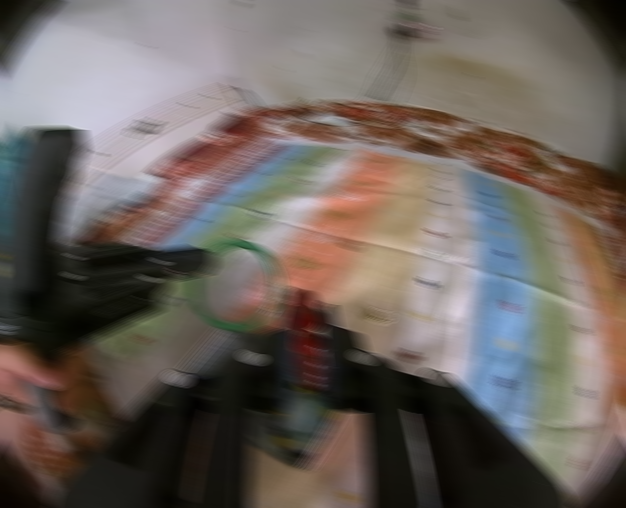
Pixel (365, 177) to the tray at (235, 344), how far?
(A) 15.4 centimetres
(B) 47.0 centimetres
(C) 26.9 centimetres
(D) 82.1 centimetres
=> B
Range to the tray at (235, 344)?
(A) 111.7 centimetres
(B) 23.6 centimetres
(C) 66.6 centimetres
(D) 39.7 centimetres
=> B
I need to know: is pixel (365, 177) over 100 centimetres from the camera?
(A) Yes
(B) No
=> B
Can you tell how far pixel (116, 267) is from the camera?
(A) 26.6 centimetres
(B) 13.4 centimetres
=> B
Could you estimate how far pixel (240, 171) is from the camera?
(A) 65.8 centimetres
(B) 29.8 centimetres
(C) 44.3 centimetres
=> A
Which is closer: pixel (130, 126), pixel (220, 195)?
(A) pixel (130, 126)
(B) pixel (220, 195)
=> B
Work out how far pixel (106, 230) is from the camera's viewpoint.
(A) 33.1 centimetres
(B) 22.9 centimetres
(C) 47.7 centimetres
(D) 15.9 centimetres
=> C
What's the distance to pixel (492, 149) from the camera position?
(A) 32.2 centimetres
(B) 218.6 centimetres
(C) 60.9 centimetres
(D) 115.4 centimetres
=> C
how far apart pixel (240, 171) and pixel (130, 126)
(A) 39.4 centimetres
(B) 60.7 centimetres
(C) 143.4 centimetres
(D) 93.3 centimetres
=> B
